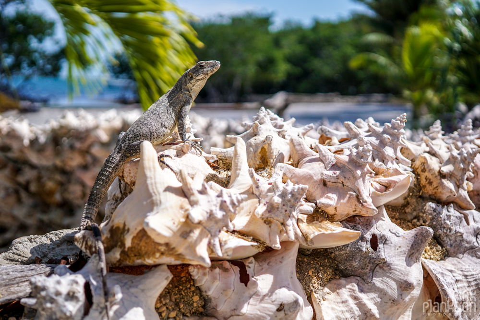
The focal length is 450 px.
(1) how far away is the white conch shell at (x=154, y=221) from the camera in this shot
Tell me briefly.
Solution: I'd estimate 52.3 centimetres.
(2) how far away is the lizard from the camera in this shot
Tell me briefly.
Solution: I'd estimate 58.6 centimetres.
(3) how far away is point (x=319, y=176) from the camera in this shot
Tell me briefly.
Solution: I'd estimate 57.7 centimetres.
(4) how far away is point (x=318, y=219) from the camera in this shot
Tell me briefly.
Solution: I'd estimate 57.1 centimetres.
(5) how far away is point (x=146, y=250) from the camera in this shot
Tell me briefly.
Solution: I'd estimate 53.2 centimetres.
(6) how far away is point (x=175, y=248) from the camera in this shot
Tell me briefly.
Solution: I'd estimate 53.0 centimetres.
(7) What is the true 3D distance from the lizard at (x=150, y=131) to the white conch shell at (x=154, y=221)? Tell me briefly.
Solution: I get 12.7 centimetres.
